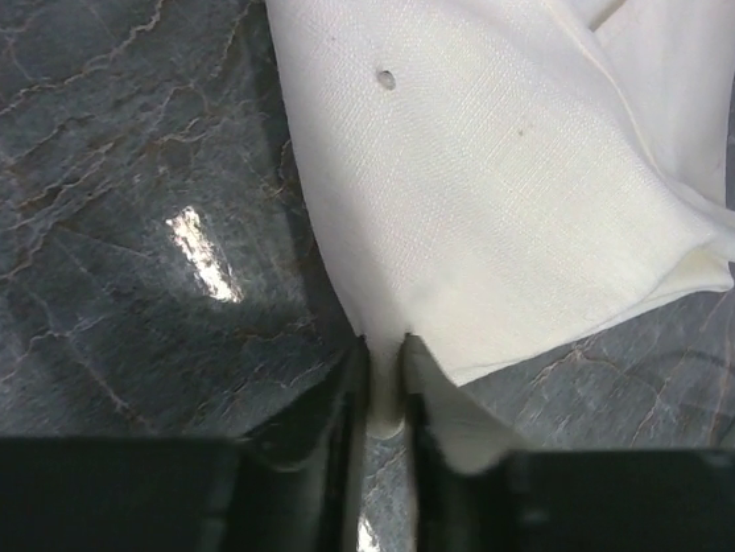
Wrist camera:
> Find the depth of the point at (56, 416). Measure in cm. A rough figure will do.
11
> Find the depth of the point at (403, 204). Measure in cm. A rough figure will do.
14
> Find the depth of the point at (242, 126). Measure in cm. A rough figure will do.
13
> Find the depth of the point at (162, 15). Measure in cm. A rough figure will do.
12
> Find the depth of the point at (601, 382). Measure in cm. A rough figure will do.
23
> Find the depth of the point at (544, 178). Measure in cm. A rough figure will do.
16
